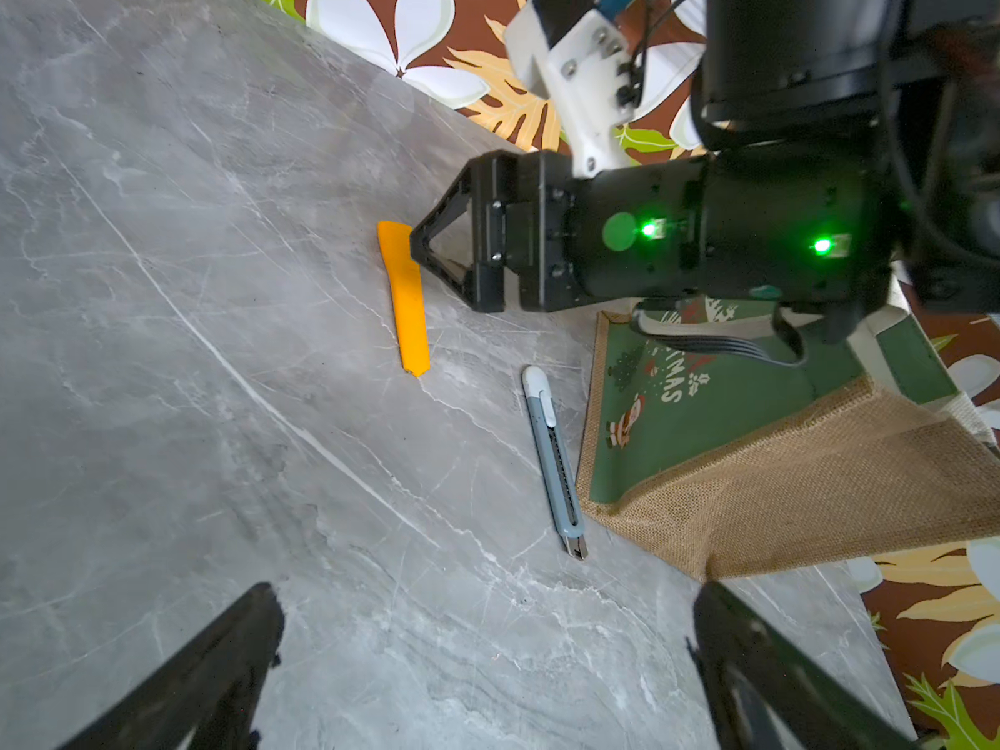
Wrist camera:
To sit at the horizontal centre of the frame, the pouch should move left.
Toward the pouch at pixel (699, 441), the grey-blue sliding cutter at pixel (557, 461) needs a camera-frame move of 9.1 centimeters right, 2.8 centimeters up and 7.0 centimeters back.
